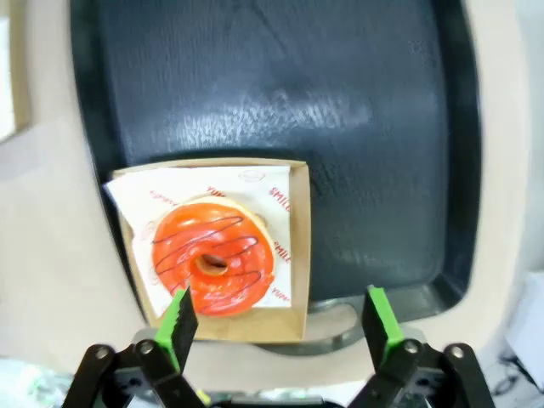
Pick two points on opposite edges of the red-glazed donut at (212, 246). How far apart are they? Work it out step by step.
Real size ≈ 8.8 cm
Edges: (164, 218), (265, 292)
Size in pixels = √((265 − 164)² + (292 − 218)²) = 125 px
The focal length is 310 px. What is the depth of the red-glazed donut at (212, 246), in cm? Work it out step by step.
Depth = focal length × real size / size in pixels = 310 × 8.8 / 125 = 21.8 cm
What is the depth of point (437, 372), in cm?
8.0
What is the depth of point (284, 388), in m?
0.306
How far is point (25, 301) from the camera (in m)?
0.292
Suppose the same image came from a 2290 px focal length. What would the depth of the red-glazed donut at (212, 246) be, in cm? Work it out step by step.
Depth = focal length × real size / size in pixels = 2290 × 8.8 / 125 = 161.2 cm
